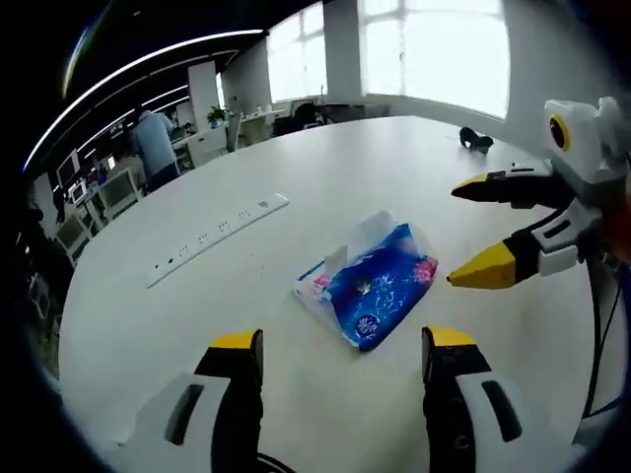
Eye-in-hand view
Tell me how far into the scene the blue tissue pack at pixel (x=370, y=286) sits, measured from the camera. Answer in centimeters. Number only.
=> 20.1
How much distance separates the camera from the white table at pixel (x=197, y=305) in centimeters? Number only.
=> 20.3
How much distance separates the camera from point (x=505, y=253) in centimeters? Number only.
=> 10.2
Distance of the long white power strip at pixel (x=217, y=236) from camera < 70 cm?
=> Yes.
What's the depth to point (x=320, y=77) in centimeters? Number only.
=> 242.1
